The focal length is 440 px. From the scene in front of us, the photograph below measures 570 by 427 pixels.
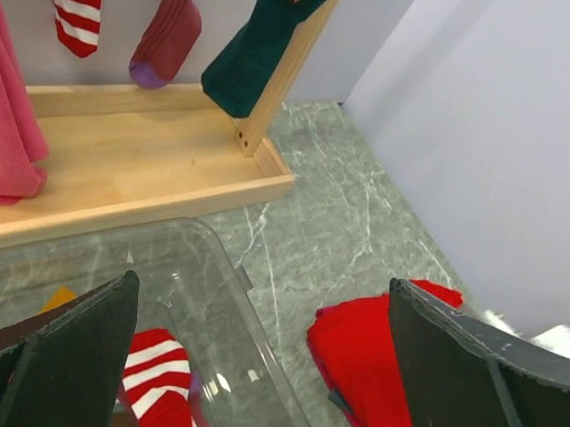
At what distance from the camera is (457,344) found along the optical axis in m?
0.090

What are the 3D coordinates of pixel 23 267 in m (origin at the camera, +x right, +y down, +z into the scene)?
(-0.318, 0.066, 0.520)

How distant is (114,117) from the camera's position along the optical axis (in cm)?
71.7

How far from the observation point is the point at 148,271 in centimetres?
59.0

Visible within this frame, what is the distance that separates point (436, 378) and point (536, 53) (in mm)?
809

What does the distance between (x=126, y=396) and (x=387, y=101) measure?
2.648 ft

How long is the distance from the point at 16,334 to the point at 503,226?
0.875 m

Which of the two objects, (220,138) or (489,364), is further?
(220,138)

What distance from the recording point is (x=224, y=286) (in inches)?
22.63

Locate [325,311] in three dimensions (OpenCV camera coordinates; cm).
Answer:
(6.1, 14.7, 64.5)

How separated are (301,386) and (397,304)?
1.638ft

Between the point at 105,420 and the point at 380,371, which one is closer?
the point at 105,420

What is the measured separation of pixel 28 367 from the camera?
0.273 feet

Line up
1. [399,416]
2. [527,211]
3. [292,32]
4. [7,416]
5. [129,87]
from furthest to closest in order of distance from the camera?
[527,211], [129,87], [399,416], [292,32], [7,416]

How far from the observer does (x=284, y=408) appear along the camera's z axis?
0.559 meters

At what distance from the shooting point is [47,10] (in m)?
0.571

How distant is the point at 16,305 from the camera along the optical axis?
1.615ft

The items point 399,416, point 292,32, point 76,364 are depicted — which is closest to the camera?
point 76,364

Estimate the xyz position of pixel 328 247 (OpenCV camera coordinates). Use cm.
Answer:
(7.7, 6.0, 76.7)

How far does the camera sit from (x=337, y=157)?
3.067 ft

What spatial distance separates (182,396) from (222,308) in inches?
5.72

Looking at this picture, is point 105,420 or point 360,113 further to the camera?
point 360,113

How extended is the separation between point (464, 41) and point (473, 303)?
19.93 inches
